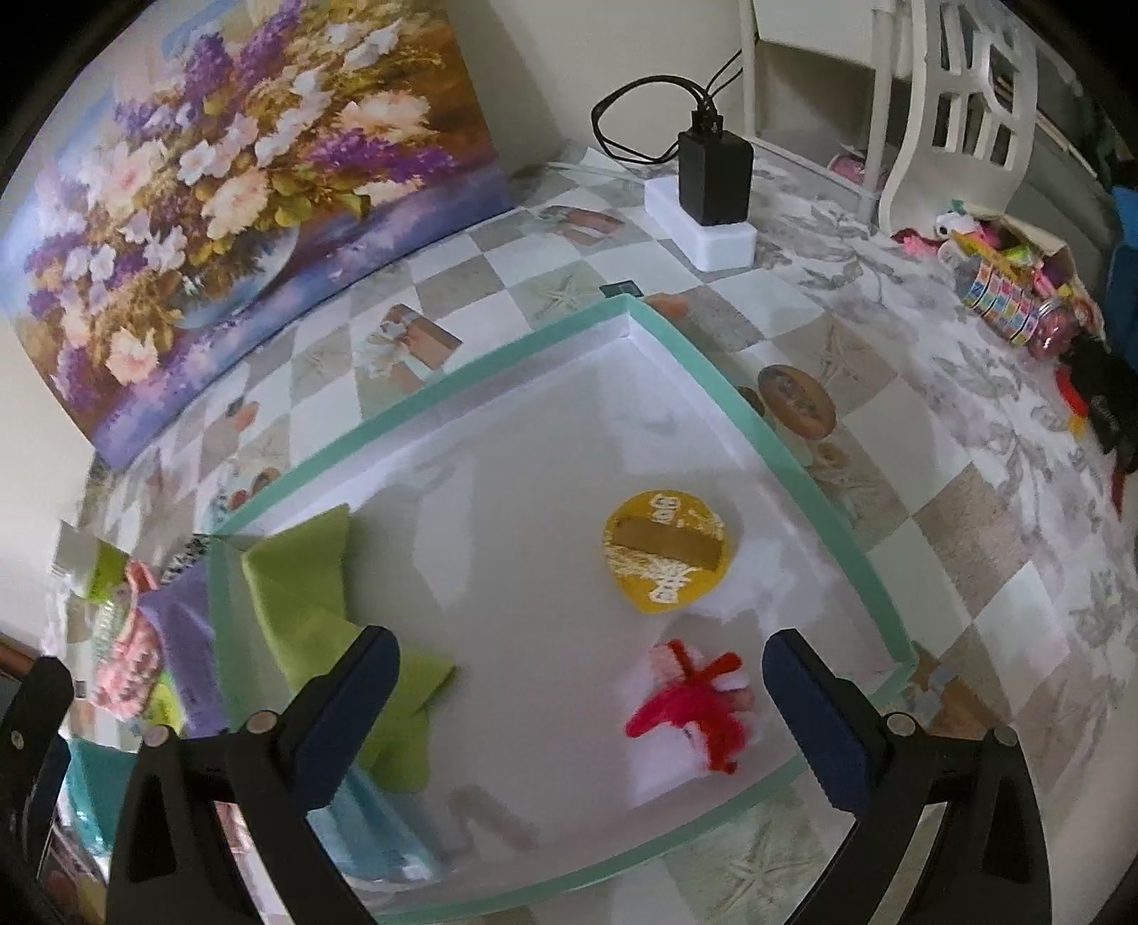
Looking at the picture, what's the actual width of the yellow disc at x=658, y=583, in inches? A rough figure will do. Best guess: 2 inches.
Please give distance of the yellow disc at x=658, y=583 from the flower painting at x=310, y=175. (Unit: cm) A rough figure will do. 43 centimeters
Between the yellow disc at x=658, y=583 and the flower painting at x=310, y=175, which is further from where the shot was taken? It's the flower painting.
